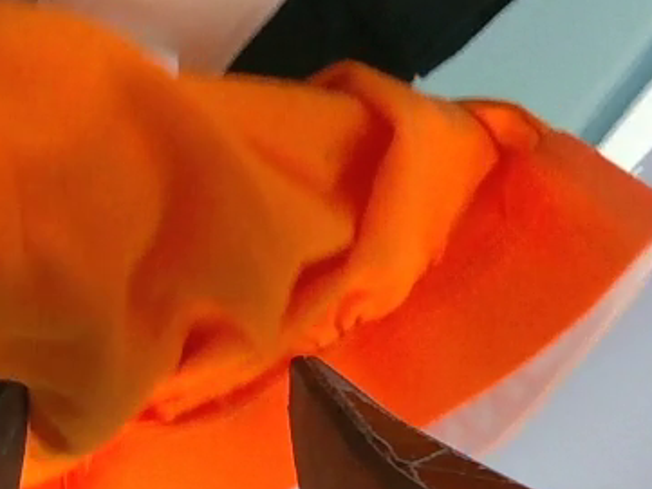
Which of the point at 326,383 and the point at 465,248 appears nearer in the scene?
the point at 326,383

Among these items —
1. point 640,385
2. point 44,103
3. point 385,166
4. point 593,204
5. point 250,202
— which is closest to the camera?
point 44,103

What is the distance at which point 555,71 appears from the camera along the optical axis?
8.24 inches

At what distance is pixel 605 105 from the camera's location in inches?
8.19

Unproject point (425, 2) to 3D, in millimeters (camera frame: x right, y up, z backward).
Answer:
(20, 51, -175)

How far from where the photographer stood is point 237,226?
0.450ft

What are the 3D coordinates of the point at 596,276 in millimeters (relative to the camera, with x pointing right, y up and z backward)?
(55, -7, -178)

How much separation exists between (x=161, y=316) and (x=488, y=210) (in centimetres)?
8.6

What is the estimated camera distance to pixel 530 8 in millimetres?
207

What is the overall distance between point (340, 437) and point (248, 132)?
0.197 feet

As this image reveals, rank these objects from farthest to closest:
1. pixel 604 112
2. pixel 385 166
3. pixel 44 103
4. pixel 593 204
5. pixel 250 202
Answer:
pixel 604 112, pixel 593 204, pixel 385 166, pixel 250 202, pixel 44 103

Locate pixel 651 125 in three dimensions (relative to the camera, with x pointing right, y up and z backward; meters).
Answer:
(0.128, 0.047, -0.351)

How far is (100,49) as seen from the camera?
0.120m

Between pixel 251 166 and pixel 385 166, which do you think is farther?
pixel 385 166

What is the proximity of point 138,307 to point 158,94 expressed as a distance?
0.119 feet

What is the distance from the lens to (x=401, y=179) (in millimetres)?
162

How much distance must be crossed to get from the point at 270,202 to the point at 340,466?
2.02 inches

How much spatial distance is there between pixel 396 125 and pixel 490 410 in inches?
2.58

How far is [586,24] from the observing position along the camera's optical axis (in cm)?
20.3

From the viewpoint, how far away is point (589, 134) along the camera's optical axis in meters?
0.212

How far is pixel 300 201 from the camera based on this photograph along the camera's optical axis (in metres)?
0.148

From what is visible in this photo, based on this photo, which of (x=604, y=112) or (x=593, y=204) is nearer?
(x=593, y=204)

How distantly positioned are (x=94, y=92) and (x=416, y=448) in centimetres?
7.1
